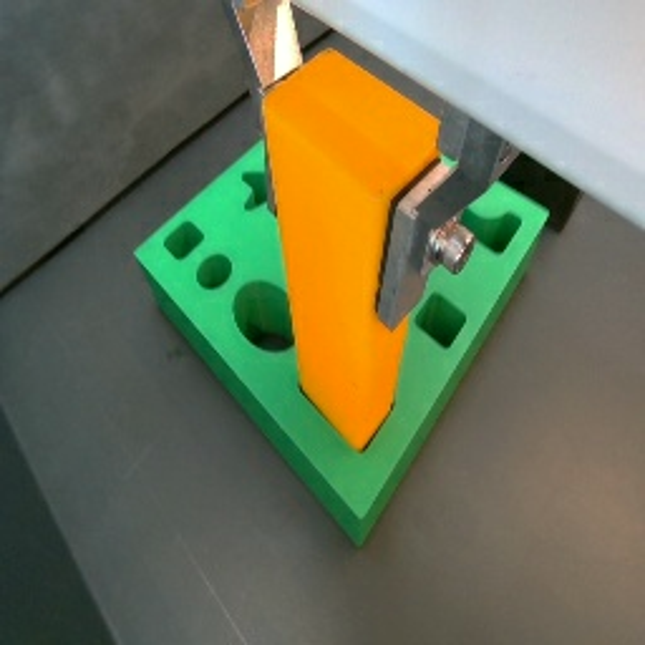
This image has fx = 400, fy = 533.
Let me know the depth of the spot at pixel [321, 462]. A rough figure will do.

About 22 cm

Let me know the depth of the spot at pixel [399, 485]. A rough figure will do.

About 26 cm

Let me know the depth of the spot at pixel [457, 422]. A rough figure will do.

About 28 cm

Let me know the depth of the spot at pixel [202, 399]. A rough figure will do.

About 30 cm

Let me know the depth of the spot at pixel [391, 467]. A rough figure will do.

About 22 cm

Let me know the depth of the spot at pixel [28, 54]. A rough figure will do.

About 37 cm

